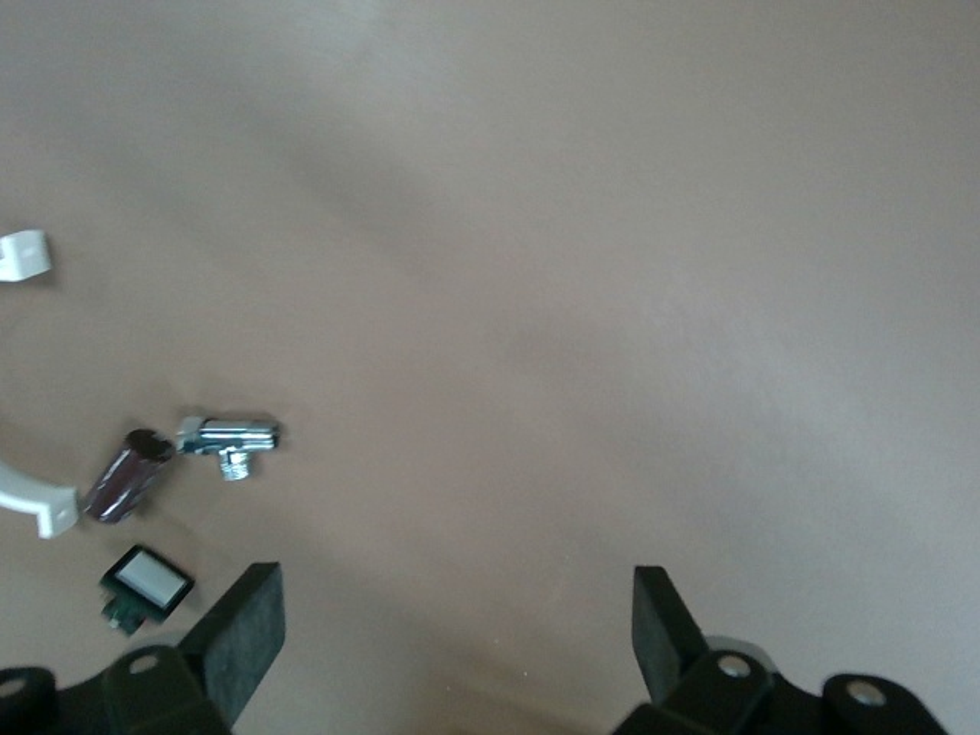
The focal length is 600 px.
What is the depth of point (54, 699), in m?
0.104
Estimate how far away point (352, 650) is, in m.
0.436
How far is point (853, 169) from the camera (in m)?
0.327
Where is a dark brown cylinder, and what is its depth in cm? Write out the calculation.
Position in the image: (126, 476)
Edges: (97, 517), (158, 433)
Size in pixels = sqrt((158 - 97)**2 + (517 - 433)**2) = 104 px
Real size ~ 6.5 cm
Depth = focal length * real size / size in pixels = 600 * 6.5 / 104 = 37.5 cm
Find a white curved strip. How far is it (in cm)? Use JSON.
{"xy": [23, 251], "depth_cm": 34.5}
